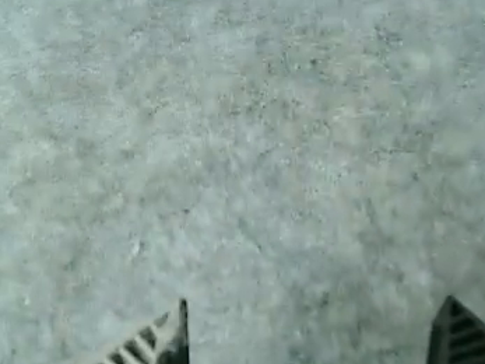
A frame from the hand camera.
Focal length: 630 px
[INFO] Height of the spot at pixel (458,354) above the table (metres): 0.089
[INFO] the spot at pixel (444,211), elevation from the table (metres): 0.000
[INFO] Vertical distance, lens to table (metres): 0.199
